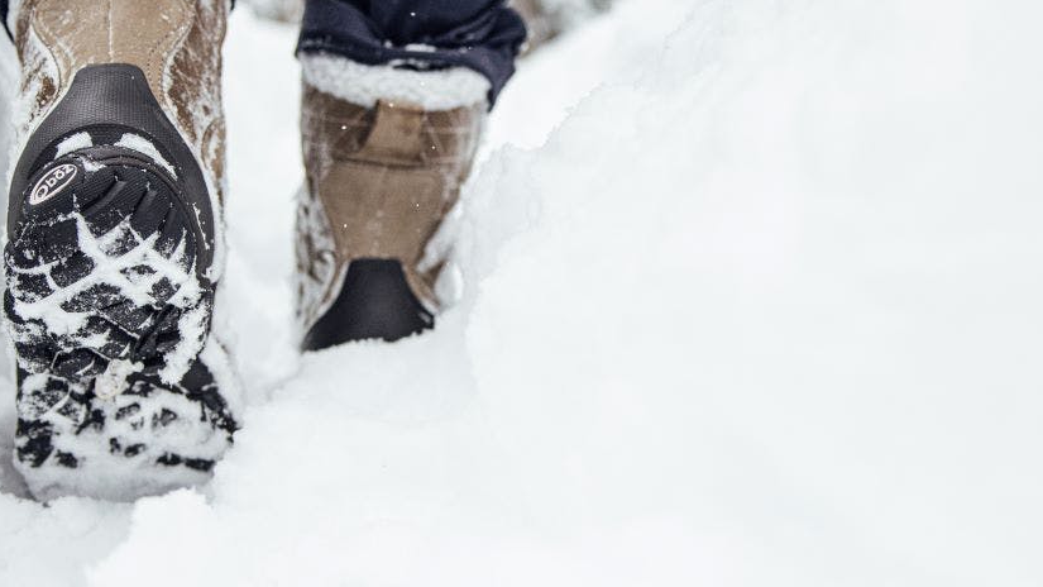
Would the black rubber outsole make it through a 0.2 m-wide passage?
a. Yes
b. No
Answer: a. Yes
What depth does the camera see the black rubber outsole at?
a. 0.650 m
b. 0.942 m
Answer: a. 0.650 m
